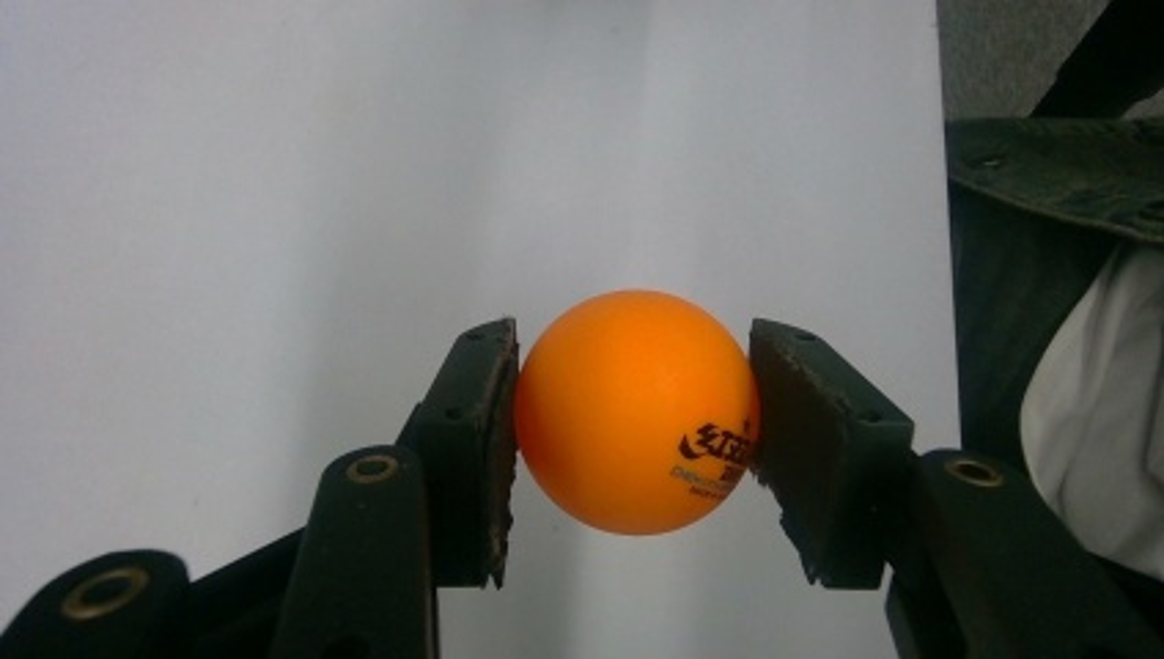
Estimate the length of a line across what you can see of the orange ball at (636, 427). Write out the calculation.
Physical size ≈ 3.5 cm
Opposite edges: (636, 292), (636, 534)
Size in pixels = 534 − 292 = 242 px
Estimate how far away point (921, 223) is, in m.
0.21
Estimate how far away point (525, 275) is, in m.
0.22
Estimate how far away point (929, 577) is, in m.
0.06
